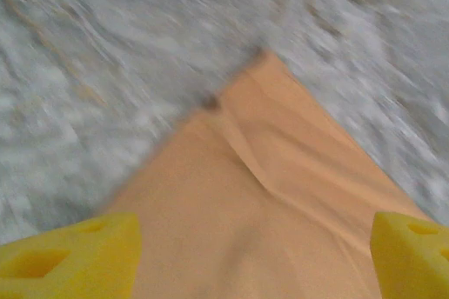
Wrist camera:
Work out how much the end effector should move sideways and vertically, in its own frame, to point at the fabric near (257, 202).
2 mm to the right, then 86 mm down
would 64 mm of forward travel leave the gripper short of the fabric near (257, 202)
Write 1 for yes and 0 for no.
1
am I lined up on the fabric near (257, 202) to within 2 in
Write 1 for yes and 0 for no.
0
